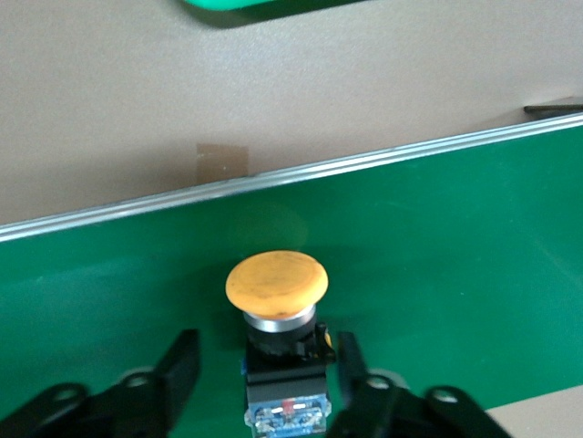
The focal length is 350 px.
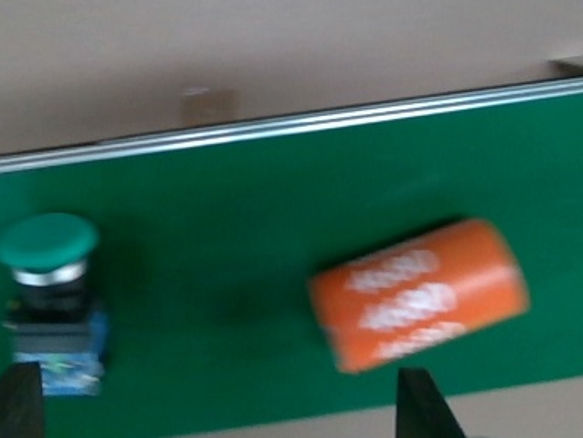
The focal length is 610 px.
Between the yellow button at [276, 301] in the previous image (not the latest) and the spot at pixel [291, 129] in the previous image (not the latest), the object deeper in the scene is the spot at pixel [291, 129] in the previous image (not the latest).
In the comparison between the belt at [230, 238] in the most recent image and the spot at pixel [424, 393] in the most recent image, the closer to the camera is the spot at pixel [424, 393] in the most recent image.
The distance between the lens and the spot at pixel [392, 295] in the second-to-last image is 17 centimetres.
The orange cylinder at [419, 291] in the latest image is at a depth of 27 centimetres.
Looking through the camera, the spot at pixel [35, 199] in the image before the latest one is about 20 centimetres away.
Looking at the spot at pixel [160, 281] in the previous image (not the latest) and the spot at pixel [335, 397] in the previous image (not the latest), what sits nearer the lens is the spot at pixel [160, 281] in the previous image (not the latest).
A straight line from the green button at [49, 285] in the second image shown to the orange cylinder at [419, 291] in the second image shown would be 16 centimetres long.
